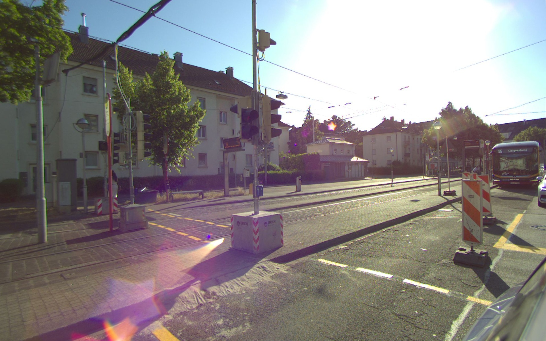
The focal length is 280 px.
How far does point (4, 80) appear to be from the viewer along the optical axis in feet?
41.7

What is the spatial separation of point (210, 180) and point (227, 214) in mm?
16463

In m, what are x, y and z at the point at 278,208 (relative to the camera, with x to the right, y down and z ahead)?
(0.36, 1.58, 11.16)

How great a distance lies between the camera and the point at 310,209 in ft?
35.4

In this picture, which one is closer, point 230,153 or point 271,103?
point 271,103

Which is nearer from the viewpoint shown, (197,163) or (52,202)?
(52,202)

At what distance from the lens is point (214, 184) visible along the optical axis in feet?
86.1

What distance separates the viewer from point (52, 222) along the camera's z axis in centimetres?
958

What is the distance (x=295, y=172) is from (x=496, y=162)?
60.9 feet

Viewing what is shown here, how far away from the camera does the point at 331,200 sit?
13695 mm

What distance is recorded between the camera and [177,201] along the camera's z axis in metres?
14.1

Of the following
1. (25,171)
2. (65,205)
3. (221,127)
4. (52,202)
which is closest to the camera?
(65,205)

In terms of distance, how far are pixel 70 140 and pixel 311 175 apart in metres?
25.7

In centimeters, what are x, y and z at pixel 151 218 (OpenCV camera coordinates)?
(-424, 176, 1015)

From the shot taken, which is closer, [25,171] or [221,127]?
[25,171]

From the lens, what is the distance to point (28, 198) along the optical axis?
17.8 m

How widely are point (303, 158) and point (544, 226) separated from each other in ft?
107

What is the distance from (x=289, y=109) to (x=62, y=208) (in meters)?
13.0

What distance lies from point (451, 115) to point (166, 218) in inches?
2615

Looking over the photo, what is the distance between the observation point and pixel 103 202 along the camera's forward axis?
11.2m

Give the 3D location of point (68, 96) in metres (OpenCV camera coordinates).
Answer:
(-15.49, -5.26, 21.77)

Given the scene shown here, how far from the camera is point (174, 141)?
14.9m

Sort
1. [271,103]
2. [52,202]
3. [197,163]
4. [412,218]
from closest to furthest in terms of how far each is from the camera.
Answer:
[271,103]
[412,218]
[52,202]
[197,163]
